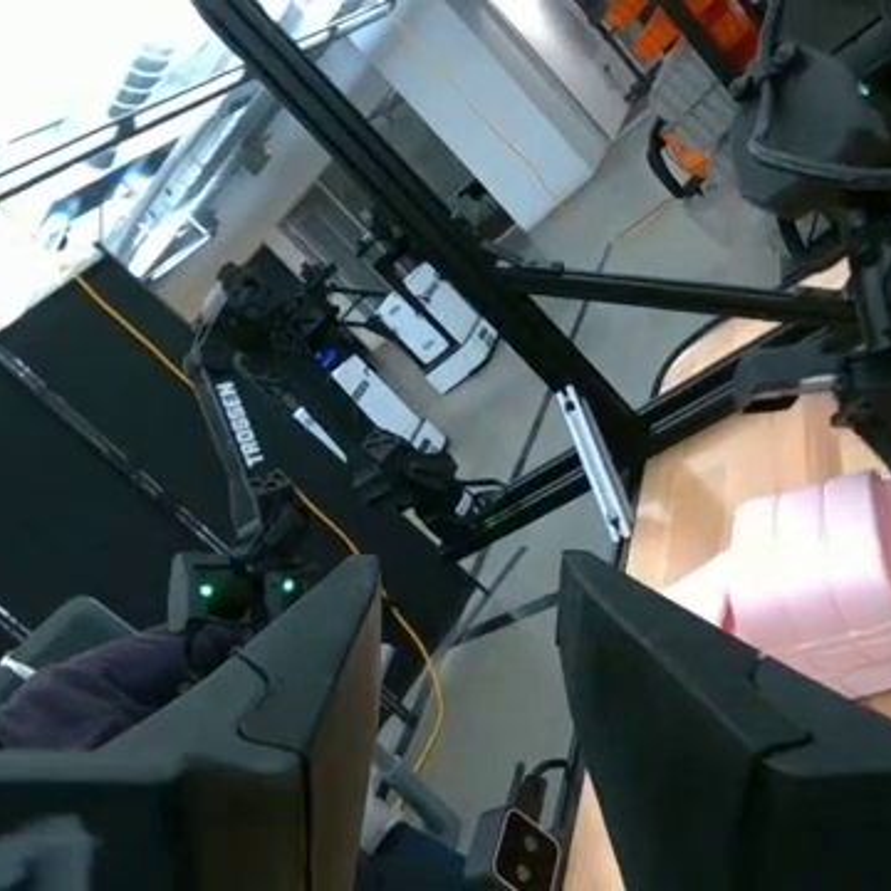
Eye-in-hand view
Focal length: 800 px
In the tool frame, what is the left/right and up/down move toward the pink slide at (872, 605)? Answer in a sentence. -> It's 202 mm to the right and 130 mm down in the gripper's frame.
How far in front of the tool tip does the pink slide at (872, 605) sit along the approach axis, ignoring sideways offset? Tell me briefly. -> Around 209 mm forward.
